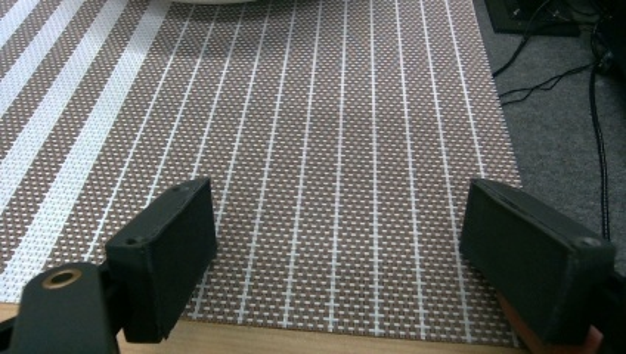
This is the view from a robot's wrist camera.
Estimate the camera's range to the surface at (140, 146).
approx. 0.120m
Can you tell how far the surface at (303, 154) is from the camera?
approx. 0.119m
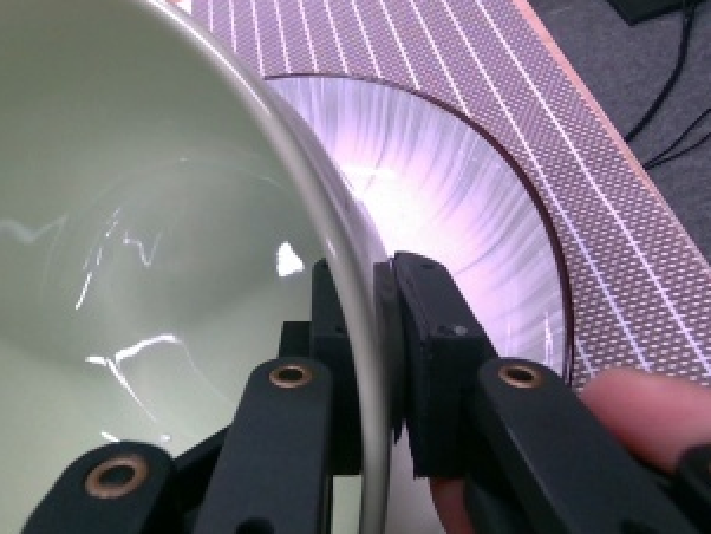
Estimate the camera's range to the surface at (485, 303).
approx. 0.140m
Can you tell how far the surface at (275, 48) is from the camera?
approx. 0.248m
